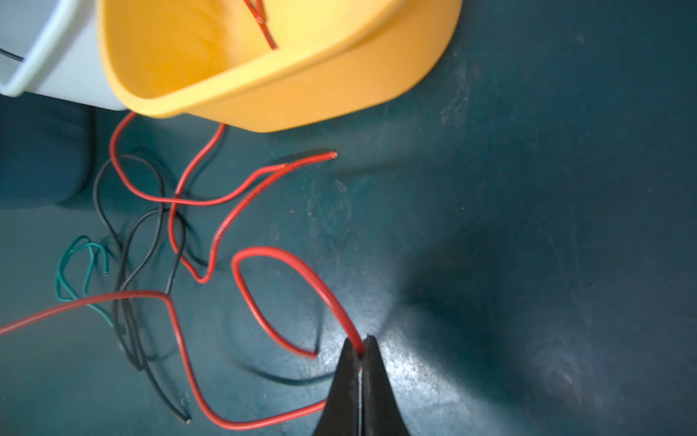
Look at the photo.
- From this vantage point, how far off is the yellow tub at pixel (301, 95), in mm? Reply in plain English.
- It's 97 millimetres away.
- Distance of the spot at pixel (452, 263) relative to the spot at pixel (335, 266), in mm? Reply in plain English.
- About 60 millimetres, straight-line.
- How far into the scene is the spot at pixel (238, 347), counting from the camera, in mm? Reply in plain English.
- Approximately 161 millimetres.
